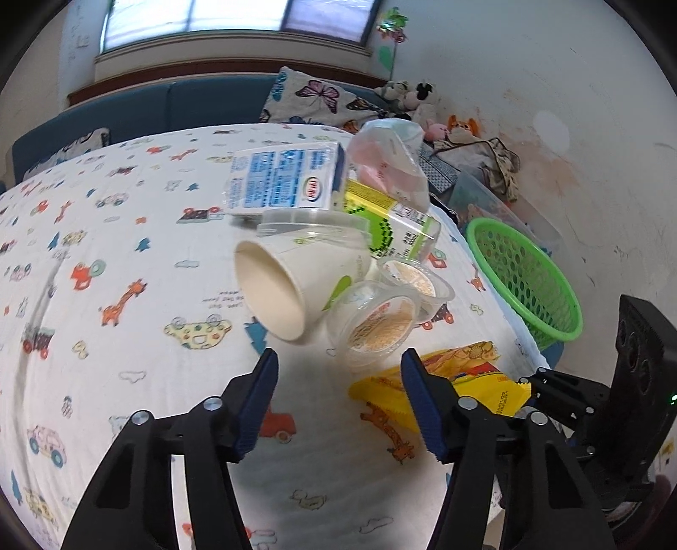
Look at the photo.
Camera distance of the paper cup seen at (290, 276)?
=> 5.5 inches
How long would a straight line from the paper cup seen at (290, 276) to the green plastic basket seen at (516, 266) be?
=> 20.2 inches
Whats the length of the paper cup seen at (290, 276)
=> 3.8 inches
